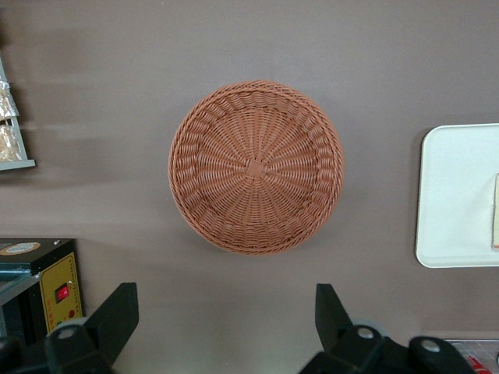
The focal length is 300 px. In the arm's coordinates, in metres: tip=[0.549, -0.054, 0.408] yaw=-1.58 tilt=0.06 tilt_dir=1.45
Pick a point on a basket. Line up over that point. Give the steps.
Basket: at (255, 165)
Spot straight below the gripper: (255, 185)
Offset right in the picture ≈ 0.000 m
Offset up in the picture ≈ 0.036 m
Picture right, in the arm's axes = (cos(yaw), sin(yaw)) = (cos(-1.58), sin(-1.58)) = (-0.009, -1.000)
Picture up, in the arm's axes = (-sin(yaw), cos(yaw)) = (1.000, -0.009)
Move = offset right · picture right + offset up · picture up = 0.000 · (-0.009, -1.000) + 0.036 · (1.000, -0.009) = (0.036, 0.000) m
Target = tip + move = (0.549, -0.054) + (0.036, 0.000) = (0.585, -0.054) m
Distance to move = √(0.036² + 0.000²) = 0.036 m
Lined up already (within 0.02 m)? 0.036 ≥ 0.02, so no
